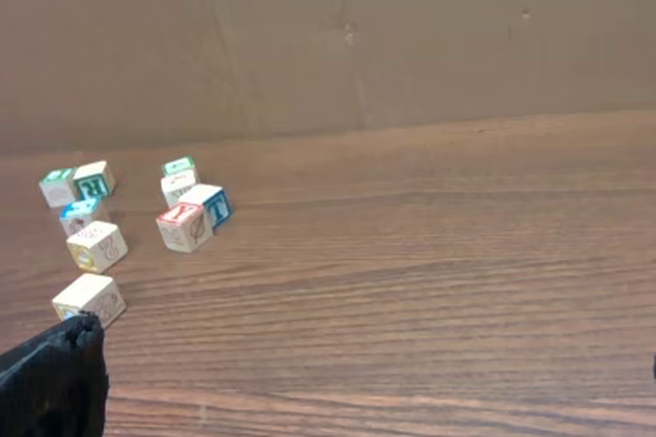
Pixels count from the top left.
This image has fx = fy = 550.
The owl cube near (96, 244) within 7 in of the fingers' ends?
A) Yes B) No
Answer: B)
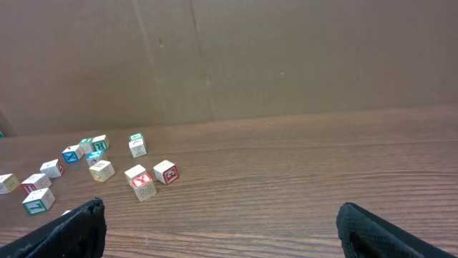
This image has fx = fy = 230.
The pale cube near (166, 171) within 8.8 in of the fingers' ends?
A) Yes B) No
Answer: B)
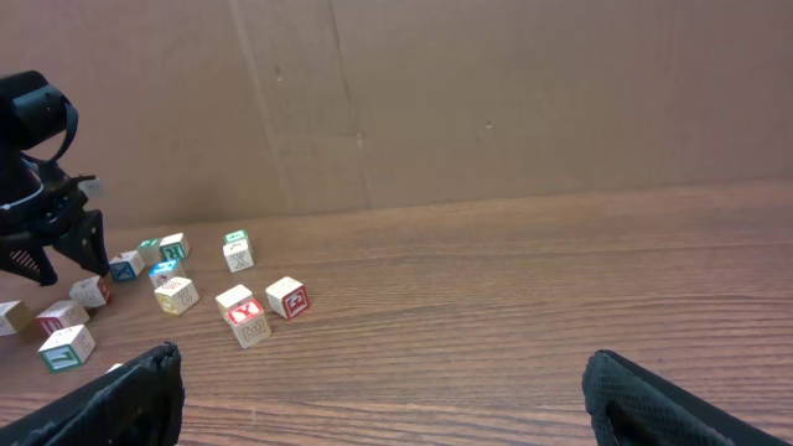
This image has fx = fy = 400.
The pale cube near (288, 297) within 20 in of the fingers' ends?
A) No B) Yes
Answer: B)
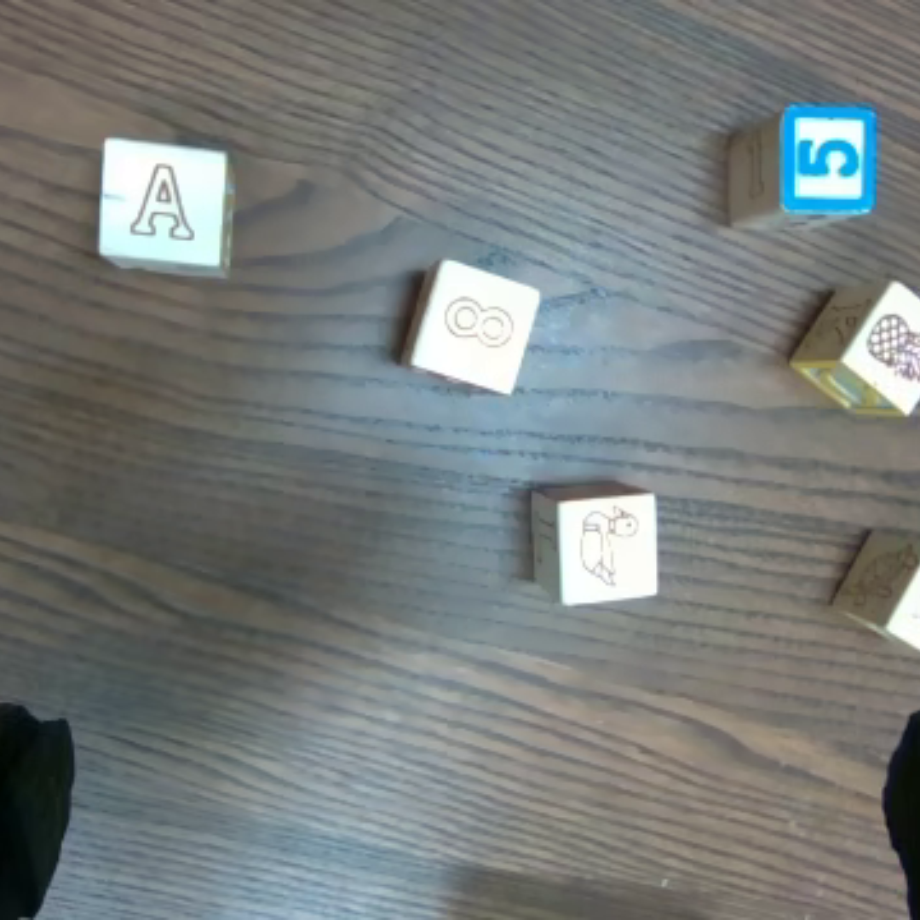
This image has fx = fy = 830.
The white cube near (167, 182) within 15 in of the fingers' ends?
A) Yes B) No
Answer: A)
